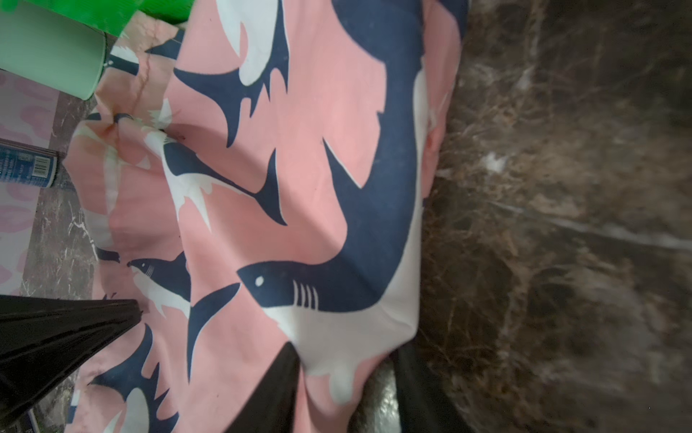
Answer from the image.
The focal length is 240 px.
what's the in-plane offset to the fabric located at (253, 212) from the tool tip's line
Answer in cm. Return JSON. Count right and down as positive.
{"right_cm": -4.7, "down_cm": -3.5}
I'd like the distance from the camera to the fabric located at (253, 212). Answer in cm. Return JSON.
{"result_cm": 12.4}
